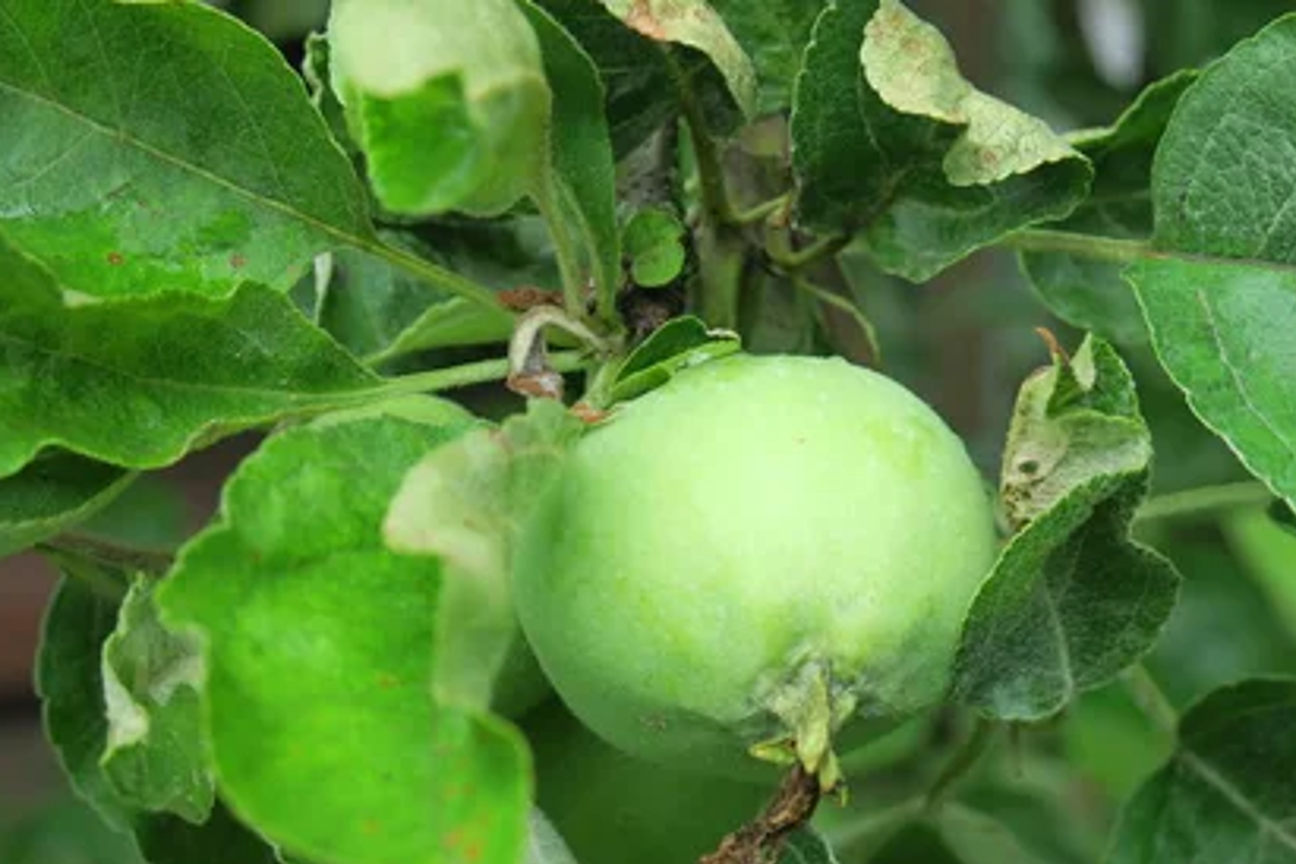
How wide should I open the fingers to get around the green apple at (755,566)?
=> 0.049 m
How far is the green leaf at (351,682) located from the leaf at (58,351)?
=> 0.067 m
